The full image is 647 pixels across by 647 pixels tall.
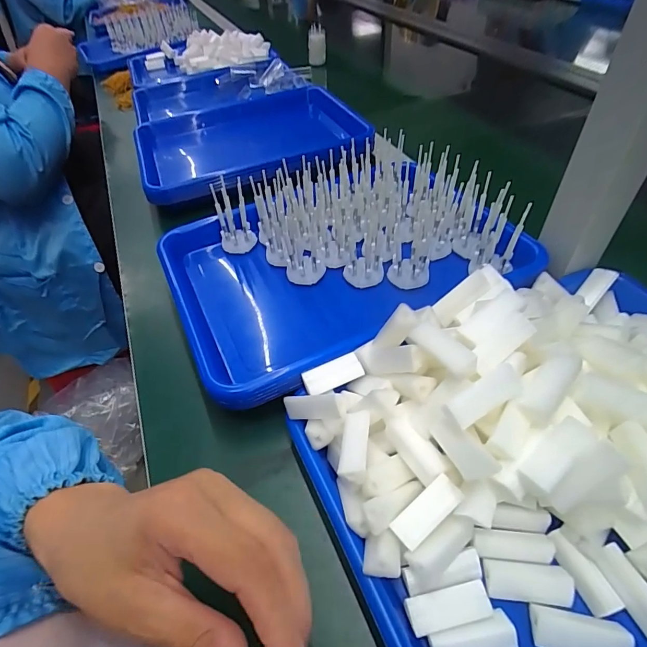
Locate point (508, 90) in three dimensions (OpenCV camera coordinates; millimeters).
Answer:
(348, -437, 807)

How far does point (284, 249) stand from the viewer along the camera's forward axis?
1.405 ft

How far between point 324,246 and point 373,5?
1352mm

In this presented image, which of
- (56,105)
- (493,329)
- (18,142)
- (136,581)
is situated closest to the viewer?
(136,581)

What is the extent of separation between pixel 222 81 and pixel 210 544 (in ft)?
3.33

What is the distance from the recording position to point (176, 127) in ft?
2.40

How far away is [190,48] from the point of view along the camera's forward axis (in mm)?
1006

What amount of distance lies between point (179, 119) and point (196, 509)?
74.9 cm

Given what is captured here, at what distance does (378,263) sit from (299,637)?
1.036ft

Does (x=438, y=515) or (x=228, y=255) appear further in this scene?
(x=228, y=255)

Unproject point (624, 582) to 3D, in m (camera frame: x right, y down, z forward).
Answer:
(0.171, 0.148, 0.231)

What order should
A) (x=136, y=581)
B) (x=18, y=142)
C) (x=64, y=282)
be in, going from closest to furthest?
(x=136, y=581) → (x=18, y=142) → (x=64, y=282)

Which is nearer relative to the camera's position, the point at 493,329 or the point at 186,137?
the point at 493,329

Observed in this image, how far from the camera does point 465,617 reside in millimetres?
221

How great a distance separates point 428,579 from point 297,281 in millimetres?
275

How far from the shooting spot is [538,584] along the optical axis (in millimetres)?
235

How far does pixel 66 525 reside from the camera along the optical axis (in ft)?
0.63

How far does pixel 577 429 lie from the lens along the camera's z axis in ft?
0.74

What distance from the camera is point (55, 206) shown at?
0.82 metres

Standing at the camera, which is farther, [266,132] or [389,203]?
[266,132]

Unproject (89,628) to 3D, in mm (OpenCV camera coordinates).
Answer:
(-122, 160, 200)

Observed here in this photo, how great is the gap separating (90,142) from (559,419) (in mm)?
1401

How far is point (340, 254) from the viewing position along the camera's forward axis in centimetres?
42.1
